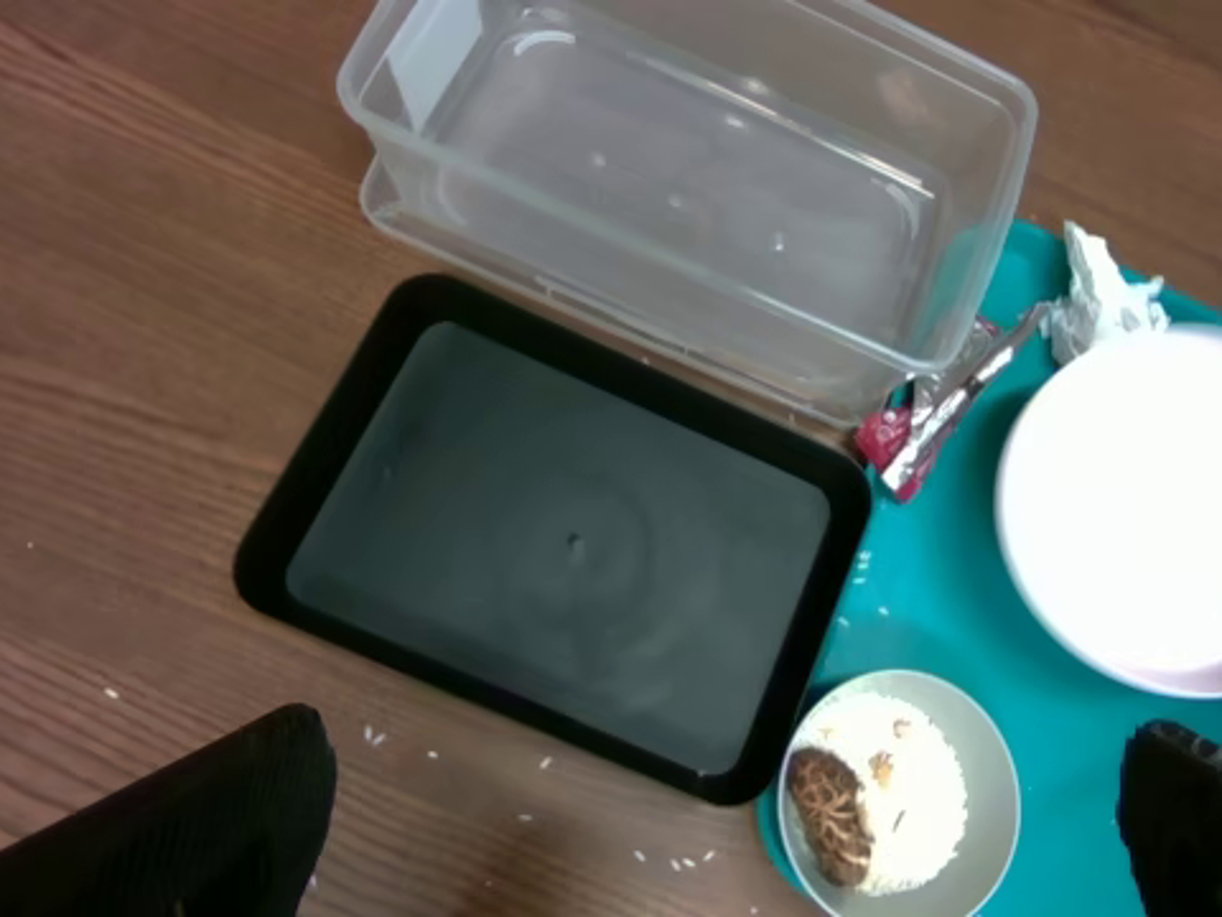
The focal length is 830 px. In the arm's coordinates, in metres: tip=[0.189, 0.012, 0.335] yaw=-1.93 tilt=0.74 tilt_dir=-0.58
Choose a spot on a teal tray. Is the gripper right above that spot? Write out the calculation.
Teal tray: at (935, 612)
Going straight down, the gripper lands at: (592, 697)
Error right in the picture ≈ 0.187 m
Error up in the picture ≈ 0.048 m
Picture right, in the arm's axes = (cos(yaw), sin(yaw)) = (cos(-1.93), sin(-1.93)) = (-0.352, -0.936)
Picture up, in the arm's axes = (-sin(yaw), cos(yaw)) = (0.936, -0.352)
Move = error right × picture right + error up × picture up = 0.187 × (-0.352, -0.936) + 0.048 × (0.936, -0.352) = (-0.021, -0.192) m
New position = tip + move = (0.189, 0.012) + (-0.021, -0.192) = (0.168, -0.180) m
Distance to move = √((-0.021)² + (-0.192)²) = 0.193 m
Lined up (within 0.02 m)? 0.193 ≥ 0.02, so no
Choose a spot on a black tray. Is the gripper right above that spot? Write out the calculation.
Black tray: at (551, 531)
Going straight down, the gripper lands at: (592, 697)
Error right in the picture ≈ -0.025 m
Error up in the picture ≈ 0.084 m
Picture right, in the arm's axes = (cos(yaw), sin(yaw)) = (cos(-1.93), sin(-1.93)) = (-0.352, -0.936)
Picture up, in the arm's axes = (-sin(yaw), cos(yaw)) = (0.936, -0.352)
Move = error right × picture right + error up × picture up = -0.025 × (-0.352, -0.936) + 0.084 × (0.936, -0.352) = (0.087, -0.006) m
New position = tip + move = (0.189, 0.012) + (0.087, -0.006) = (0.276, 0.006) m
Distance to move = √(0.087² + (-0.006)²) = 0.087 m
Lined up (within 0.02 m)? 0.087 ≥ 0.02, so no
